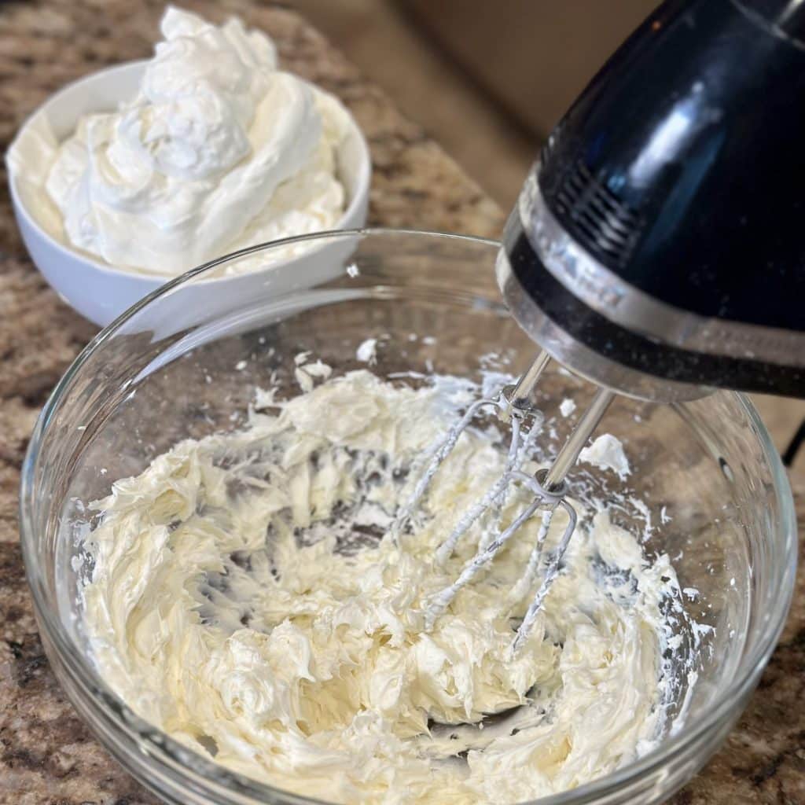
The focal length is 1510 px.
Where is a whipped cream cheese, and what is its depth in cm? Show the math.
Location: (191, 156)
Edges: (31, 202), (345, 110)
Size in pixels = sqrt((345 - 31)^2 + (202 - 110)^2) = 327 px
Physical size: about 13.3 cm
Distance = focal length * physical size / size in pixels = 1510 * 13.3 / 327 = 61.4 cm
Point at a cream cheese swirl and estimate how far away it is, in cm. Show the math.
Location: (340, 612)
Edges: (90, 535), (662, 696)
Size in pixels = sqrt((662 - 90)^2 + (696 - 535)^2) = 594 px
Physical size: about 21.8 cm
Distance = focal length * physical size / size in pixels = 1510 * 21.8 / 594 = 55.4 cm
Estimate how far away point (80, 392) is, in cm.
54.1
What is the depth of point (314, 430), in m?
0.608
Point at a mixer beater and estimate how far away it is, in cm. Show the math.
Location: (498, 494)
Edges: (428, 629), (549, 356)
Size in pixels = sqrt((549 - 428)^2 + (629 - 356)^2) = 299 px
Physical size: about 10.6 cm
Distance = focal length * physical size / size in pixels = 1510 * 10.6 / 299 = 53.5 cm
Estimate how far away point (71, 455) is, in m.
0.543
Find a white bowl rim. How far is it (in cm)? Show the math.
Location: (140, 274)
Edges: (8, 181), (369, 188)
Size in pixels = sqrt((369 - 8)^2 + (188 - 181)^2) = 361 px
Physical size: about 15.2 cm
Distance = focal length * physical size / size in pixels = 1510 * 15.2 / 361 = 63.6 cm
